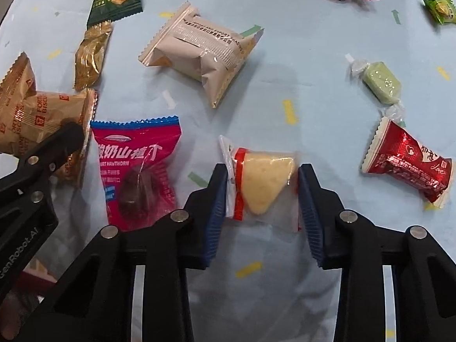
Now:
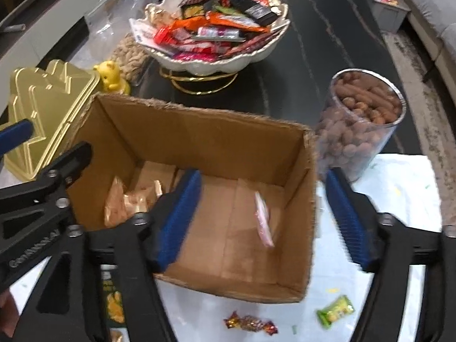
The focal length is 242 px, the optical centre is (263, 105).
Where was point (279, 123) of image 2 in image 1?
out of view
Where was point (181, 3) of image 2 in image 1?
out of view
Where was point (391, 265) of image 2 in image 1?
on the gripper
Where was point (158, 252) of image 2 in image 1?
on the gripper
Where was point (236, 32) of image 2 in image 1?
out of view
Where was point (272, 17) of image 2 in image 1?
out of view
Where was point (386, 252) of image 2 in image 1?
on the gripper
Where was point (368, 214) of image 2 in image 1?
on the gripper
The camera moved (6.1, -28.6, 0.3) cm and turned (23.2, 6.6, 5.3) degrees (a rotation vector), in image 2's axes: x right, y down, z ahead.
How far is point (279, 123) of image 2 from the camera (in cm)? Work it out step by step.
Same point in image 1: out of view, so can't triangulate
Depth ≈ 21.1 cm
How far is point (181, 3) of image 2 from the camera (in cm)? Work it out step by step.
Same point in image 1: out of view, so can't triangulate
Depth ≈ 45.4 cm
